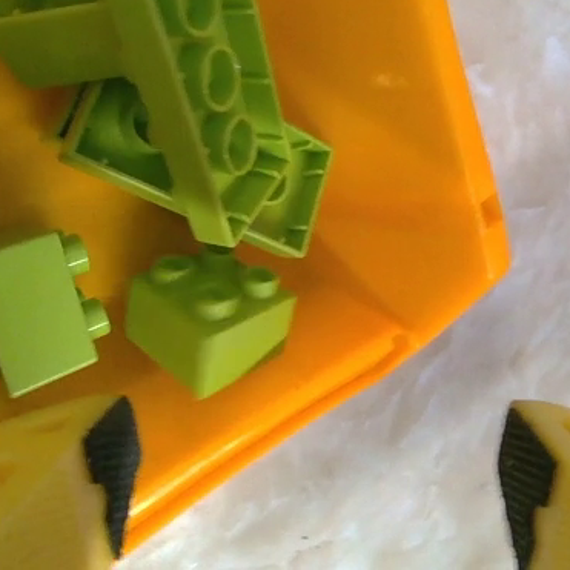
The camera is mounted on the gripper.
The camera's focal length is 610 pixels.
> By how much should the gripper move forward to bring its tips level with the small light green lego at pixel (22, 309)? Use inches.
About 1.3 inches.
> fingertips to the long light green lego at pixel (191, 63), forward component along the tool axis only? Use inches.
About 1.6 inches.
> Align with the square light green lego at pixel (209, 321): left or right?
Left.
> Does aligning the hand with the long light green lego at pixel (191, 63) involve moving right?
No.
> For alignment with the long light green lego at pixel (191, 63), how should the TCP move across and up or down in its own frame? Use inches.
Left: 0.9 inches, then up: 1.9 inches.
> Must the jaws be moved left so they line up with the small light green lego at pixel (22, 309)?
Yes.
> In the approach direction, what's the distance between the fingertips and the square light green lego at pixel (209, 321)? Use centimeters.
About 4.9 centimeters.
